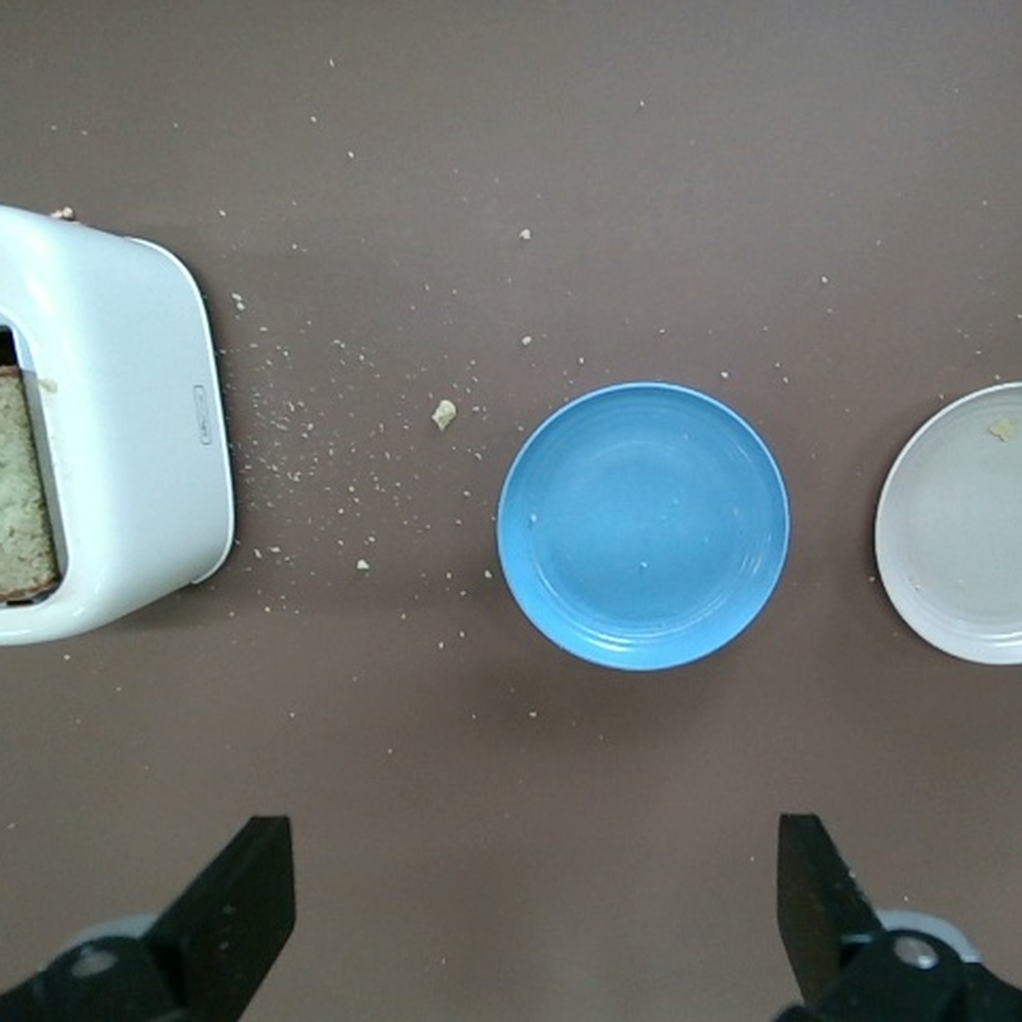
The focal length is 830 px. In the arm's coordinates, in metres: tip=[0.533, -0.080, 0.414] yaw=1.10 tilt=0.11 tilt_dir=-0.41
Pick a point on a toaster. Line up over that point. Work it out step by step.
Toaster: at (84, 307)
Where the gripper would land: (571, 493)
Gap right in the image ≈ -0.240 m
Gap up in the image ≈ 0.123 m
Image right, in the arm's axes = (cos(yaw), sin(yaw)) = (cos(1.10), sin(1.10)) = (0.454, 0.891)
Image up, in the arm's axes = (-sin(yaw), cos(yaw)) = (-0.891, 0.454)
Move = gap right × image right + gap up × image up = -0.240 × (0.454, 0.891) + 0.123 × (-0.891, 0.454) = (-0.219, -0.158) m
Goal = tip + move = (0.533, -0.080) + (-0.219, -0.158) = (0.314, -0.238) m
Distance to move = √((-0.219)² + (-0.158)²) = 0.270 m
Already lined up (within 0.02 m)? 0.270 ≥ 0.02, so no
